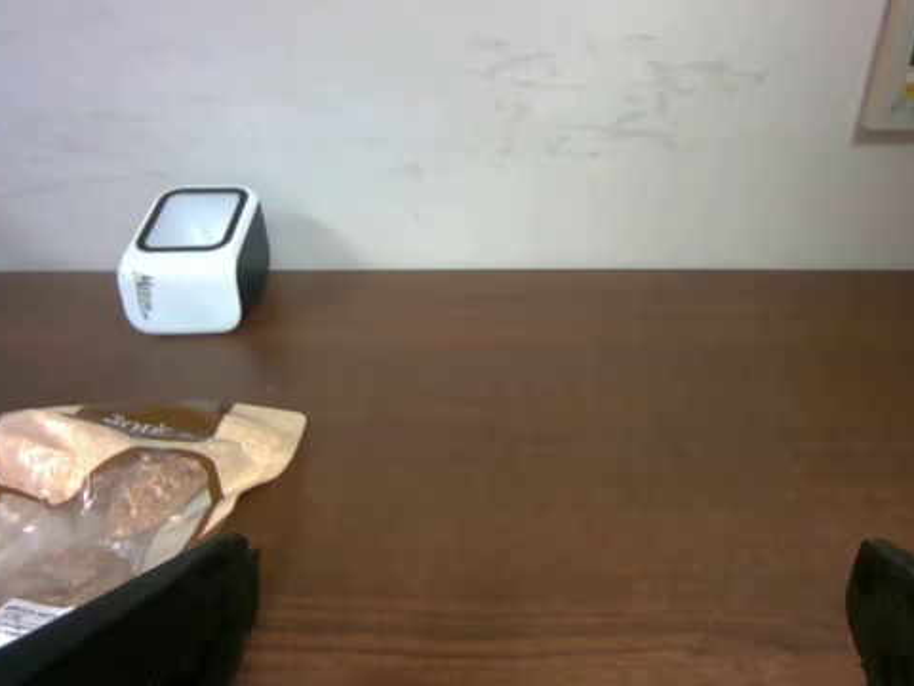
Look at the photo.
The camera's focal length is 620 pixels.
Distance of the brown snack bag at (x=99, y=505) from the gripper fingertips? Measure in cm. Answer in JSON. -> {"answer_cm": 29.5}
